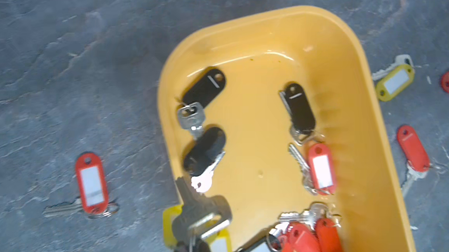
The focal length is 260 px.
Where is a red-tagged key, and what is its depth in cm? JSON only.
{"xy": [90, 173], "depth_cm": 22.6}
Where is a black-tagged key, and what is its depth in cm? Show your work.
Pixel: (209, 84)
Edge pixels: (190, 104), (222, 72)
Apparent span = √((222 − 190)² + (104 − 72)²) = 45 px
Real span ≈ 4.2 cm
Depth = focal length × real span ÷ apparent span = 260 × 4.2 ÷ 45 = 24.3 cm
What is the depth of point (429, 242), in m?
0.278
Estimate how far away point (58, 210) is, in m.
0.222
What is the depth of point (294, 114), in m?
0.256
